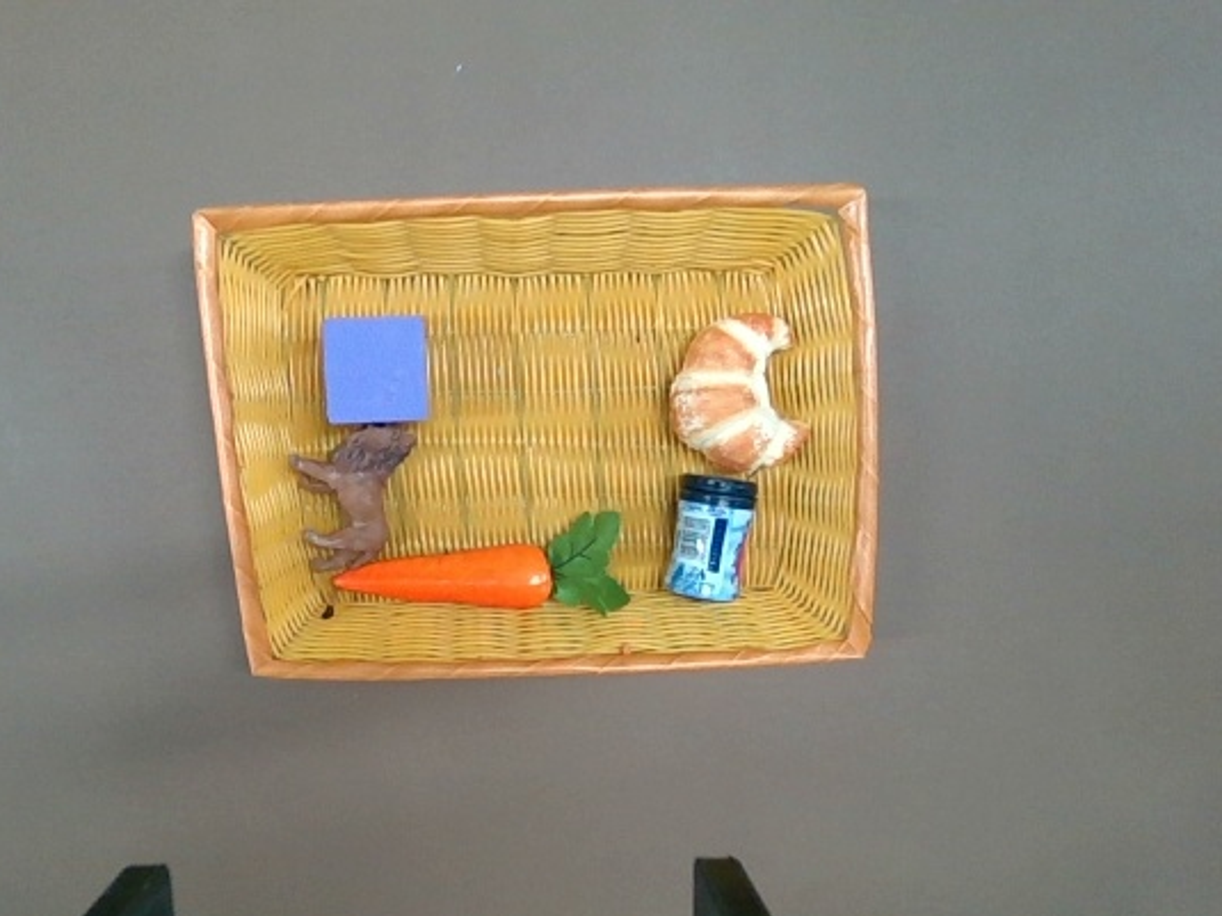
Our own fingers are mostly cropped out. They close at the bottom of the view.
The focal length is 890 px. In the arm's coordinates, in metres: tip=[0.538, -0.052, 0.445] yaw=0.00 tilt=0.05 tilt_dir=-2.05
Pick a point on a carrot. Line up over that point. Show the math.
Carrot: at (508, 576)
Going straight down, the gripper lands at: (489, 534)
Offset right in the image ≈ 0.013 m
Offset up in the image ≈ -0.024 m
Image right, in the arm's axes = (cos(yaw), sin(yaw)) = (cos(0.00), sin(0.00)) = (1.000, 0.000)
Image up, in the arm's axes = (-sin(yaw), cos(yaw)) = (0.000, 1.000)
Move = offset right × image right + offset up × image up = 0.013 × (1.000, 0.000) + (-0.024) × (0.000, 1.000) = (0.013, -0.024) m
New position = tip + move = (0.538, -0.052) + (0.013, -0.024) = (0.551, -0.076) m
Length of the move = √(0.013² + (-0.024)²) = 0.027 m
Lined up before the move (within 0.02 m)? 0.027 ≥ 0.02, so no
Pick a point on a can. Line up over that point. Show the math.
Can: at (716, 508)
Going straight down, the gripper lands at: (489, 534)
Offset right in the image ≈ 0.145 m
Offset up in the image ≈ 0.020 m
Image right, in the arm's axes = (cos(yaw), sin(yaw)) = (cos(0.00), sin(0.00)) = (1.000, 0.000)
Image up, in the arm's axes = (-sin(yaw), cos(yaw)) = (0.000, 1.000)
Move = offset right × image right + offset up × image up = 0.145 × (1.000, 0.000) + 0.020 × (0.000, 1.000) = (0.145, 0.020) m
New position = tip + move = (0.538, -0.052) + (0.145, 0.020) = (0.683, -0.032) m
Length of the move = √(0.145² + 0.020²) = 0.146 m
Lined up before the move (within 0.02 m)? 0.146 ≥ 0.02, so no
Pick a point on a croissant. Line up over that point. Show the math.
Croissant: at (722, 412)
Going straight down, the gripper lands at: (489, 534)
Offset right in the image ≈ 0.148 m
Offset up in the image ≈ 0.081 m
Image right, in the arm's axes = (cos(yaw), sin(yaw)) = (cos(0.00), sin(0.00)) = (1.000, 0.000)
Image up, in the arm's axes = (-sin(yaw), cos(yaw)) = (0.000, 1.000)
Move = offset right × image right + offset up × image up = 0.148 × (1.000, 0.000) + 0.081 × (0.000, 1.000) = (0.148, 0.081) m
New position = tip + move = (0.538, -0.052) + (0.148, 0.081) = (0.686, 0.029) m
Length of the move = √(0.148² + 0.081²) = 0.169 m
Lined up before the move (within 0.02 m)? 0.169 ≥ 0.02, so no
